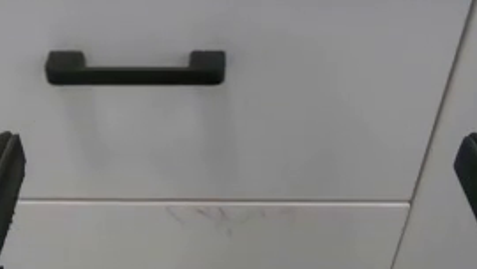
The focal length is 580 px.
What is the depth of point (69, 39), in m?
0.323
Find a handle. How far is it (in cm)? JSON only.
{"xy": [69, 71], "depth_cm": 31.7}
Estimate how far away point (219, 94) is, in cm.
34.7
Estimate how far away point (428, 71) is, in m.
0.336
